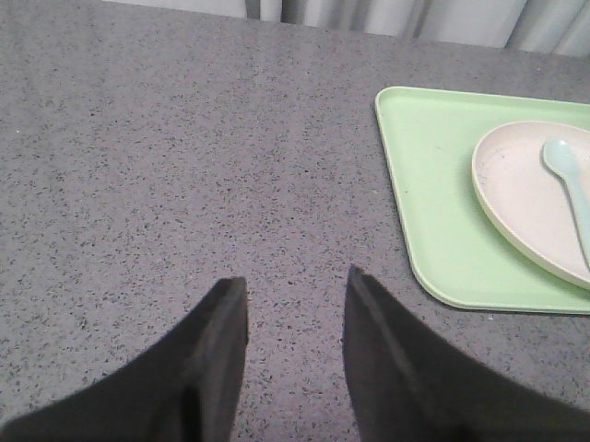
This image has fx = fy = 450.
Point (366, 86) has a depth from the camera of 51.2 cm.
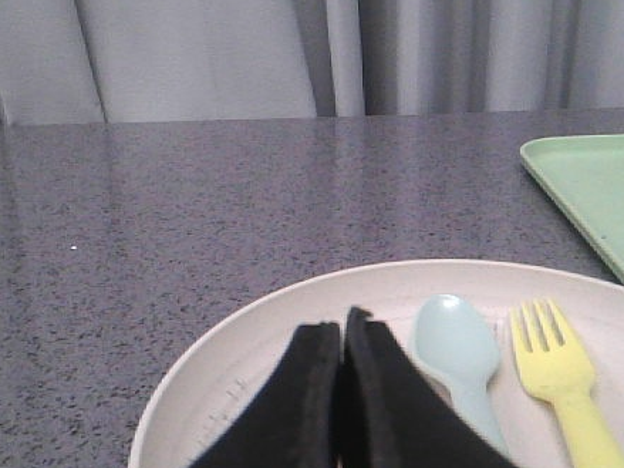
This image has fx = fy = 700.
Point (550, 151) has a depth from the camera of 49.4 cm.
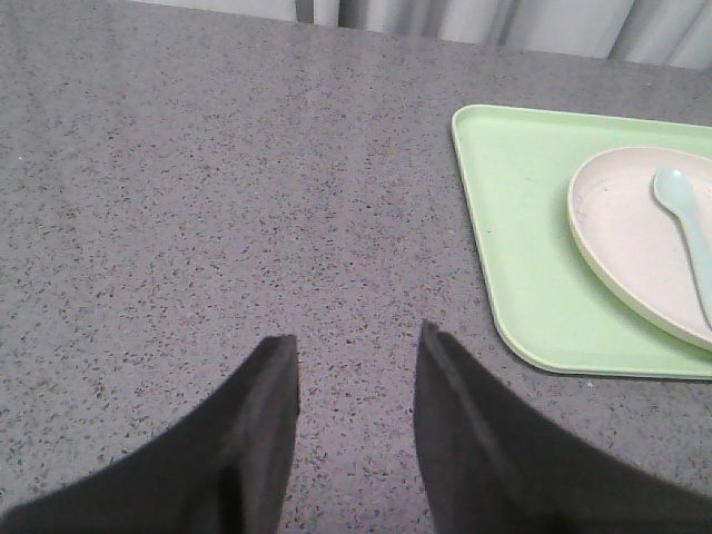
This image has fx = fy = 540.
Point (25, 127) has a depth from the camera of 41.5 cm.
